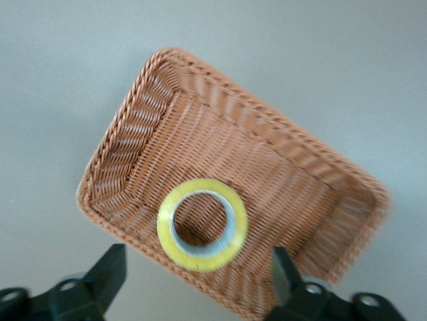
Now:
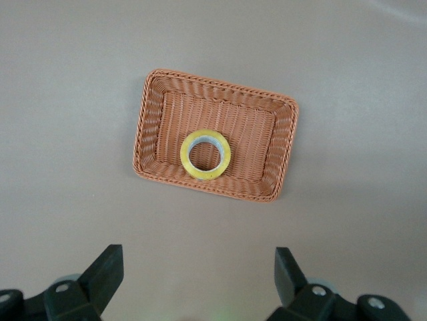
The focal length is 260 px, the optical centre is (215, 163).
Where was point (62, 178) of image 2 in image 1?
out of view
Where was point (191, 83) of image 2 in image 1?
[225, 95]
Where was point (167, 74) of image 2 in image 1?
[189, 64]
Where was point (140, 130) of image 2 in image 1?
[108, 140]
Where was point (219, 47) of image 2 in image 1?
[295, 53]
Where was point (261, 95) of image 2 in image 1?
[339, 166]
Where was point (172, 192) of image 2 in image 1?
[131, 246]
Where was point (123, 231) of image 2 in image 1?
[37, 271]
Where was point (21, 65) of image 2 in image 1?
out of view
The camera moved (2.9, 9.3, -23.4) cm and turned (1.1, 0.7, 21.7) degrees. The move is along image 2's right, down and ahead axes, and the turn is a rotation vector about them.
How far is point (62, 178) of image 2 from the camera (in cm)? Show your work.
Match in image 1: out of view, so can't triangulate
Estimated depth ≈ 58.5 cm
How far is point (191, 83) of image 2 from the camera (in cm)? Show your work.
Match in image 1: (225, 95)
Lens distortion: small
Without the rotation = (225, 95) rotated by (-1.1, -0.7, -21.7) degrees = (197, 102)
Disparity in y = 102 - 83 = 19 px
Pixels from centre = 102 - 163 = -61 px
Depth = (focal length · move down - pixels from centre · move ahead) / disparity = (260 · 9.3 - (-61) · (-23.4)) / 19 = (2418 - 1427.4) / 19 = 990.6 / 19 = 52.1 cm
